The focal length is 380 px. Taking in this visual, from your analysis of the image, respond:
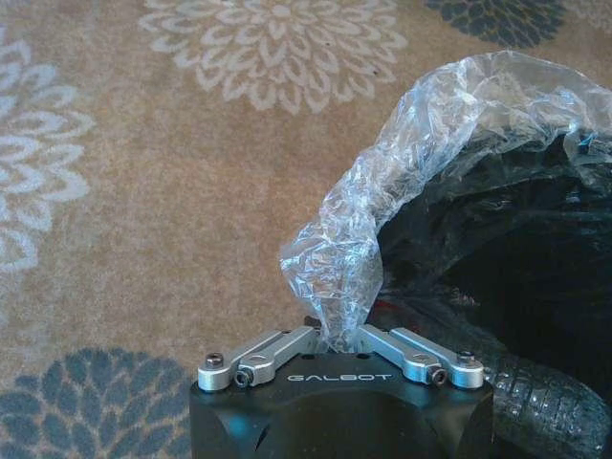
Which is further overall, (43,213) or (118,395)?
(43,213)

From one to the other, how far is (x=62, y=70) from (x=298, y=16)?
0.382m

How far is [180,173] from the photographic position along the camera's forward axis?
0.491 m

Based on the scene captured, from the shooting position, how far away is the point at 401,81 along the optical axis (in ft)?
2.090

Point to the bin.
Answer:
(516, 288)

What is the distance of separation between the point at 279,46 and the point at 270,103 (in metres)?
0.124

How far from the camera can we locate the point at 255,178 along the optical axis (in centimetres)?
51.0

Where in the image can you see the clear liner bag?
(382,211)

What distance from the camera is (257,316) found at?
439 mm

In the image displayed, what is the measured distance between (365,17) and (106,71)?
1.483 ft

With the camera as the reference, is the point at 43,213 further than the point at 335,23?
No

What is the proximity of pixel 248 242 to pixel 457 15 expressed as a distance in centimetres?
64.0

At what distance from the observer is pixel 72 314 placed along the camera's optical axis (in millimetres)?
401

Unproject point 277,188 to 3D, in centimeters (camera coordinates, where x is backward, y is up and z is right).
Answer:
(-51.0, 6.2, -4.0)

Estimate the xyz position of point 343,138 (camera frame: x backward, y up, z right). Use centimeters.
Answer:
(-56.5, 14.5, 5.5)

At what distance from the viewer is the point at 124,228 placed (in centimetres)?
44.9

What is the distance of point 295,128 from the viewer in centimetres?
55.5

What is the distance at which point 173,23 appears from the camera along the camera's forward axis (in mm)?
590

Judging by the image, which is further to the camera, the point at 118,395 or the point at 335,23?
the point at 335,23
